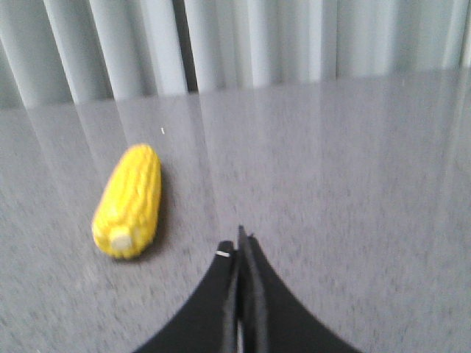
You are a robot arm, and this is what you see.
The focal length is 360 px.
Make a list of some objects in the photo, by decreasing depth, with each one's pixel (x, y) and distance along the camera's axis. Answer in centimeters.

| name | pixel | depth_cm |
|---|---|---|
| white curtain | [52, 51] | 74.1 |
| yellow corn cob | [124, 223] | 28.3 |

